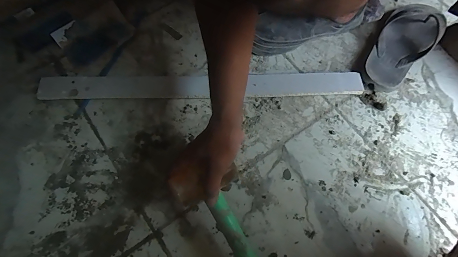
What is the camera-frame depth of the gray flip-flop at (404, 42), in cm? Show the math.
Edges: (433, 7), (366, 84)
True size across the view ≈ 20.2 cm
Apparent size = √((433 − 366)² + (84 − 7)²) = 102 px
Focal length ≈ 260 px
Depth = focal length × true size / apparent size = 260 × 20.2 / 102 = 51.5 cm
